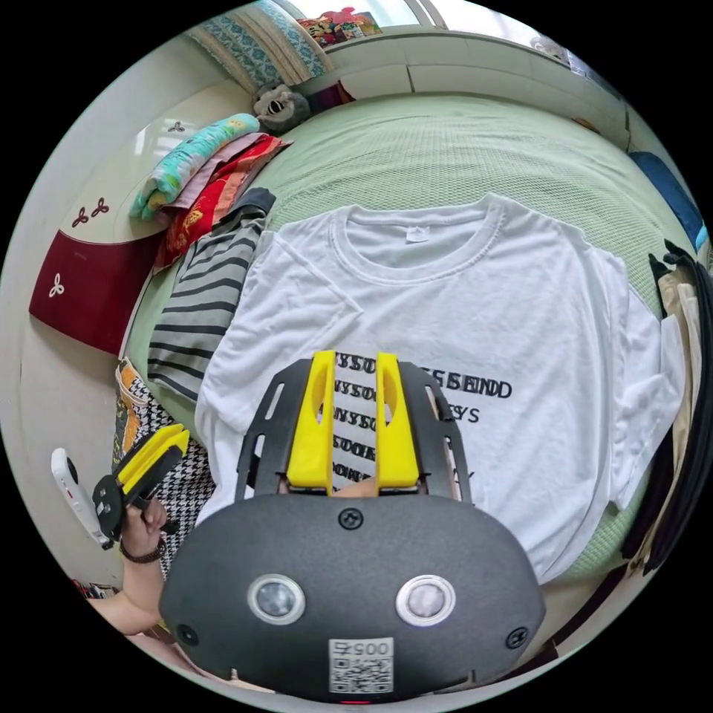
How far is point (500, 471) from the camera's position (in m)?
0.138

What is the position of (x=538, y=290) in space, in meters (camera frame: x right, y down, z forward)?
(0.185, -0.074, 0.157)

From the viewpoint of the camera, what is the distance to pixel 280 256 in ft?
0.904

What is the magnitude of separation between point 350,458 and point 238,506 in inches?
6.04

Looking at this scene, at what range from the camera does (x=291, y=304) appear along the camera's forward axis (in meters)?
0.250

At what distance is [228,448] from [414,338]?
0.288m

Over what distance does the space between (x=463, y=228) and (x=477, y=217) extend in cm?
3.1

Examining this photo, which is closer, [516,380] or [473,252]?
[516,380]

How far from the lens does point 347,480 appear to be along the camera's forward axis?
183 millimetres

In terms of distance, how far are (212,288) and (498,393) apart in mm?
400

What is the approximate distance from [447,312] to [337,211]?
221 mm

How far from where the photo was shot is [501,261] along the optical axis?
0.580ft

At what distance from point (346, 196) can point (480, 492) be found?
42.5 cm

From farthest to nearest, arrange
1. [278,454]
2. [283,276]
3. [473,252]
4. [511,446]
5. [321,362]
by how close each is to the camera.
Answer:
[283,276]
[473,252]
[511,446]
[321,362]
[278,454]

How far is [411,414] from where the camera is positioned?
8.0 cm

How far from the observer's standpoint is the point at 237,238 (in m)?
0.276

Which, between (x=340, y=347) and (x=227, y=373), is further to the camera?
(x=227, y=373)

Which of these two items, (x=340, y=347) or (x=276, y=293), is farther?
(x=276, y=293)

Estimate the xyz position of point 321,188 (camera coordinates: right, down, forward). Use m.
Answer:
(-0.067, -0.324, 0.306)

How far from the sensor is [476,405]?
0.162 m

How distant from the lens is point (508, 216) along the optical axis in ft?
0.580

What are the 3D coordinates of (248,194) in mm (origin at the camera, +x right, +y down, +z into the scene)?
(-202, -307, 278)

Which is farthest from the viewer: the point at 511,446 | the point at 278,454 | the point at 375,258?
the point at 375,258
